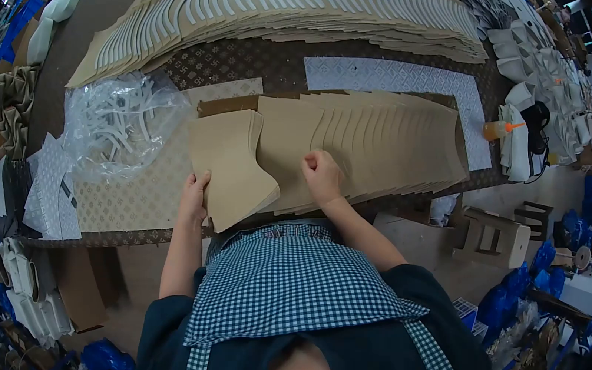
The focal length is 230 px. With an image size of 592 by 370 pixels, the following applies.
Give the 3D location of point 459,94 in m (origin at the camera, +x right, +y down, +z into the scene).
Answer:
(0.588, -0.317, 0.608)

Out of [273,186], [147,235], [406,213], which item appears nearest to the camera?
[273,186]

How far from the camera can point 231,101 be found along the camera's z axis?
53.5cm

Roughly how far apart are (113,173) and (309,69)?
0.633m

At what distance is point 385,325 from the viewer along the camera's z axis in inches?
6.96

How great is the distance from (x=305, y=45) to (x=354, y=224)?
1.596 ft

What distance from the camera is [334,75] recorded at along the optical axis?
56.7 centimetres

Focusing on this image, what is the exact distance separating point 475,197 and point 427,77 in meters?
1.388

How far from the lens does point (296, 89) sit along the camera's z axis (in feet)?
1.824

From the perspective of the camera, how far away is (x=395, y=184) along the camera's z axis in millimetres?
566

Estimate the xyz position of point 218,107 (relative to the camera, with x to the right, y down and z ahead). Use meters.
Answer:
(-0.196, -0.196, 0.531)

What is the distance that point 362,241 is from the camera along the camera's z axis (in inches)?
16.34

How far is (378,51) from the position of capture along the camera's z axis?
1.890 ft

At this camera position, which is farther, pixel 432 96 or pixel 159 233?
pixel 432 96

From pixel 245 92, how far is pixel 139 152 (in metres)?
0.340

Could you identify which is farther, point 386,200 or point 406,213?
point 406,213

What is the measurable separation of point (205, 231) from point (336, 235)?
13.00 inches

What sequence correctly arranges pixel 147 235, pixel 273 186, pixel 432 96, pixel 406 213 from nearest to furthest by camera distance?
pixel 273 186 → pixel 147 235 → pixel 432 96 → pixel 406 213

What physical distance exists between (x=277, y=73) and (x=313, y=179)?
0.309 metres

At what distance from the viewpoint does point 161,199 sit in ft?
1.731

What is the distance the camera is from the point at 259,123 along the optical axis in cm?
53.2

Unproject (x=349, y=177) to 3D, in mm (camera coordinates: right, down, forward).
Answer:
(135, -18, 559)
